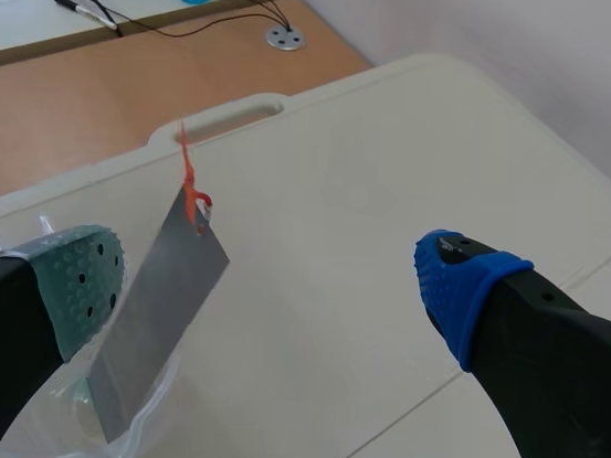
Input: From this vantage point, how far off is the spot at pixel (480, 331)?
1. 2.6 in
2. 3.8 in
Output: 2
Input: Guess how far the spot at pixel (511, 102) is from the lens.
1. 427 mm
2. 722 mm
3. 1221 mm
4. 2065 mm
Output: 1
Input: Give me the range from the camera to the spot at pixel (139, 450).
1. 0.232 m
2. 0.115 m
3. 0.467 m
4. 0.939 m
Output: 1
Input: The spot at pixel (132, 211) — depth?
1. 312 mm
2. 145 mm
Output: 1
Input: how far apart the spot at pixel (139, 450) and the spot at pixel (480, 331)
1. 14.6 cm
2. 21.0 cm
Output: 2
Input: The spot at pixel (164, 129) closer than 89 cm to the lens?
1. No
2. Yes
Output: 2
